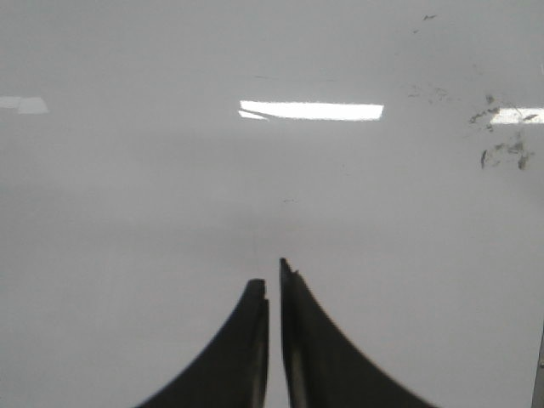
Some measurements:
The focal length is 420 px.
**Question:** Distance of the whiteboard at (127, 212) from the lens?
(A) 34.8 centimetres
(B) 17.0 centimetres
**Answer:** (A)

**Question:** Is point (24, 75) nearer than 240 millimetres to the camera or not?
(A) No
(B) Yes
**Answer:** (A)

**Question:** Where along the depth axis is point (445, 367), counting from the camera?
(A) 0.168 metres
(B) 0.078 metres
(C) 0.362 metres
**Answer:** (C)

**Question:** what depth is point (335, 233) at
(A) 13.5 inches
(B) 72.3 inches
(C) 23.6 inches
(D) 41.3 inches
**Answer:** (A)

